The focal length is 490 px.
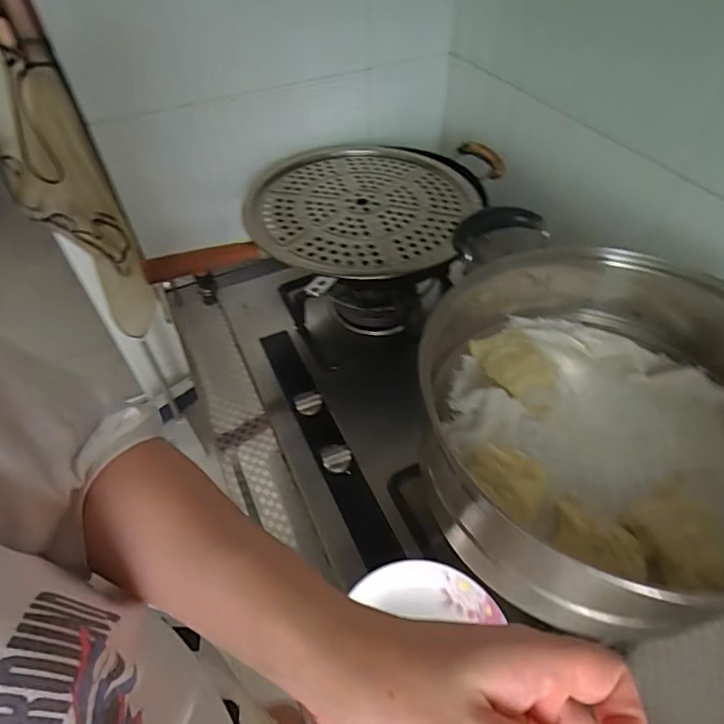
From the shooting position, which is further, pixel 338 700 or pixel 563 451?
pixel 563 451

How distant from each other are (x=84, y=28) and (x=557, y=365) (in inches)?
28.52

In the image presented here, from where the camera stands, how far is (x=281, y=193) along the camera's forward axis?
749 mm

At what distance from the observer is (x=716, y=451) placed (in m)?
0.46

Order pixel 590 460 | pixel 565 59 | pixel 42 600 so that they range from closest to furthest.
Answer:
pixel 42 600
pixel 590 460
pixel 565 59

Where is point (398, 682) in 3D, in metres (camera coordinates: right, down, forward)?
(0.013, 0.113, 0.173)

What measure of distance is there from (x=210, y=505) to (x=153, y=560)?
3.8 centimetres

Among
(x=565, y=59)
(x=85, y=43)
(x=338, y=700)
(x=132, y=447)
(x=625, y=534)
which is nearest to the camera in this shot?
(x=338, y=700)

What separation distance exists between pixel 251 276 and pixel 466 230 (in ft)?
1.60

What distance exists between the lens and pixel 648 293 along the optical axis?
58.3 centimetres

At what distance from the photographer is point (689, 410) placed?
0.49 meters

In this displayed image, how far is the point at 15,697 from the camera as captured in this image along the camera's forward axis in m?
0.17

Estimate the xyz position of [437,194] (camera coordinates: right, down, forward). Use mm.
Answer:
(117, -258, 755)

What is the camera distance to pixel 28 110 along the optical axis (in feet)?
2.42

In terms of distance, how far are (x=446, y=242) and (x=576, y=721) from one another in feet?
1.83

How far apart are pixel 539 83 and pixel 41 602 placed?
0.91 meters

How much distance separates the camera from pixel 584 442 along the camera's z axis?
47.6 centimetres

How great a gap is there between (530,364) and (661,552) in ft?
0.65

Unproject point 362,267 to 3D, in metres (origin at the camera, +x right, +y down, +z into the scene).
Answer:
(0.001, -0.121, 0.627)

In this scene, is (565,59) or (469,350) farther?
(565,59)

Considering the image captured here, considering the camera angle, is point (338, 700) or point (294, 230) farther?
point (294, 230)

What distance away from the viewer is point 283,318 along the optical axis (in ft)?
2.73

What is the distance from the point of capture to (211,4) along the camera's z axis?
0.52m
